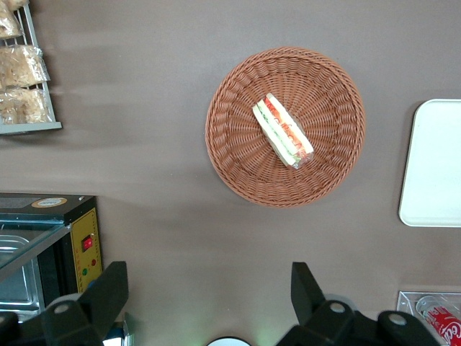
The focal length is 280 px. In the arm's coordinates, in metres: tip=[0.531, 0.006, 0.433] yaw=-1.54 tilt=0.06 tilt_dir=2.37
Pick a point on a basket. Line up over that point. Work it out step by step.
Basket: pixel (238, 169)
Where the gripper would land: (233, 160)
Offset right in the image ~ 0.007 m
Offset up in the image ~ -0.017 m
Image right, in the arm's axes = (cos(yaw), sin(yaw)) = (cos(-1.54), sin(-1.54)) = (0.031, -1.000)
Image up, in the arm's axes = (-sin(yaw), cos(yaw)) = (1.000, 0.031)
Move = offset right * image right + offset up * image up = 0.007 * (0.031, -1.000) + (-0.017) * (1.000, 0.031) = (-0.017, -0.008) m
Goal = tip + move = (0.531, 0.006) + (-0.017, -0.008) = (0.514, -0.002) m
Distance to move = sqrt((-0.017)**2 + (-0.008)**2) = 0.019 m
Already lined up (within 0.02 m)? 0.019 < 0.02, so yes
